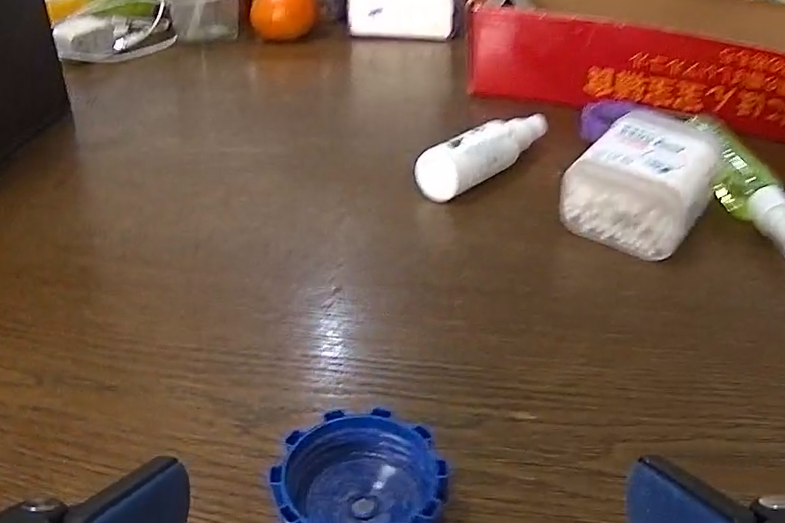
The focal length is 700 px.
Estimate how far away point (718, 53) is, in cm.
43.2
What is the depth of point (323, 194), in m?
0.386
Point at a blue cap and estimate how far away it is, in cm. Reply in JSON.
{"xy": [358, 487], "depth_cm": 21.8}
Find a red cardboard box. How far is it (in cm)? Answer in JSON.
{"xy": [554, 33], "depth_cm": 45.9}
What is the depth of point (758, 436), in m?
0.239
